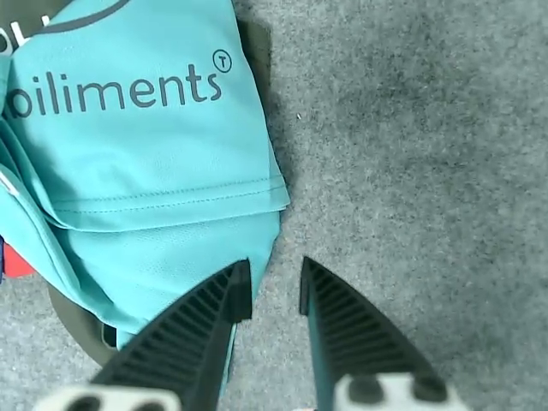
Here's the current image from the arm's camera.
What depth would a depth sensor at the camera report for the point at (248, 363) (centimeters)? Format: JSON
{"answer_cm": 26.1}
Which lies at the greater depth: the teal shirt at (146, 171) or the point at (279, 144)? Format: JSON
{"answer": "point at (279, 144)"}
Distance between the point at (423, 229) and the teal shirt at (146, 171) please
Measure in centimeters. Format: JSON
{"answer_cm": 16.8}
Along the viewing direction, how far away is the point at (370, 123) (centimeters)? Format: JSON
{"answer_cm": 23.6}
